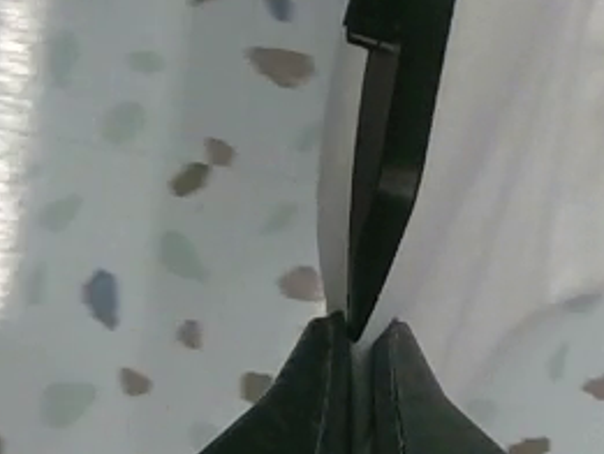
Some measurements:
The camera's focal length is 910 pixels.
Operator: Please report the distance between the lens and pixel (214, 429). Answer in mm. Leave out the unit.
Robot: 310
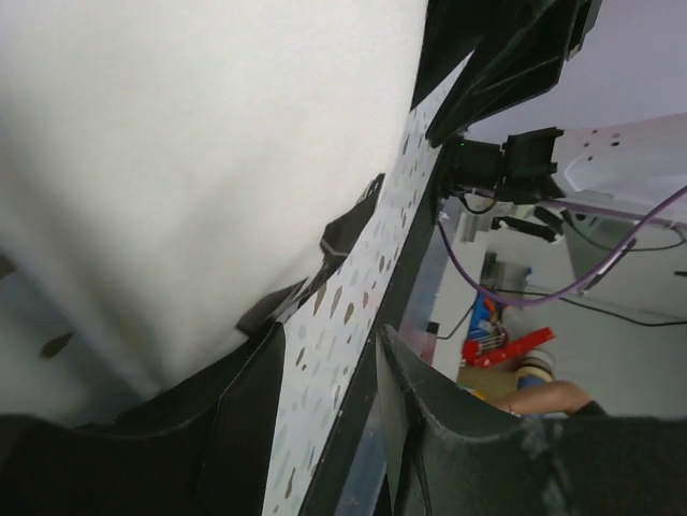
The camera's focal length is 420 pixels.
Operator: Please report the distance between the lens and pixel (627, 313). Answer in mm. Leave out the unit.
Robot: 2845
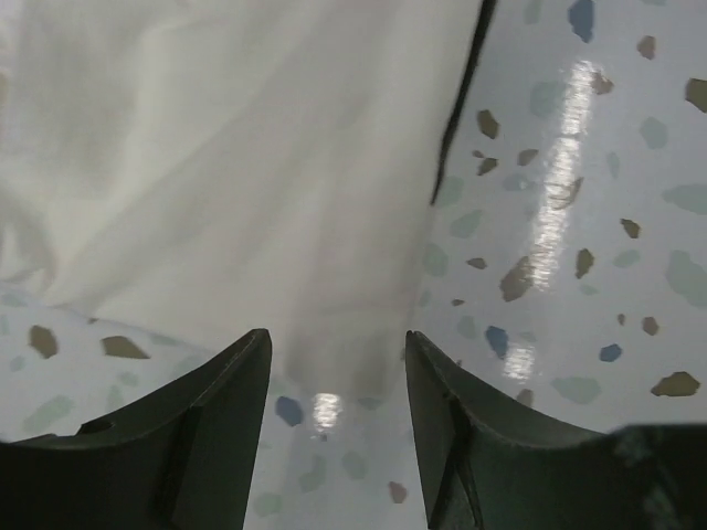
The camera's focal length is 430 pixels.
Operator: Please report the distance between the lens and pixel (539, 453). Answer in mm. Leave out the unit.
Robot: 43
